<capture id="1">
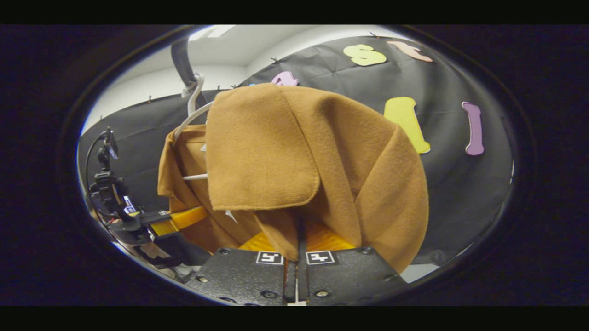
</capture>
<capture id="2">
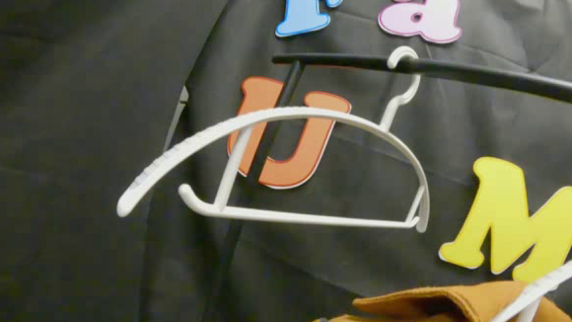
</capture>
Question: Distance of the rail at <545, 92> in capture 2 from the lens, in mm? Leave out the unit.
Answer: 156

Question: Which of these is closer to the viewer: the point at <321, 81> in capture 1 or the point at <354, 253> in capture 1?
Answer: point at <354, 253> in capture 1

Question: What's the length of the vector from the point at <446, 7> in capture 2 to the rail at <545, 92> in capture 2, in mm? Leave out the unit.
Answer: 697

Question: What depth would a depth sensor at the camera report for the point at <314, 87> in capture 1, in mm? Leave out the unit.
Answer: 504

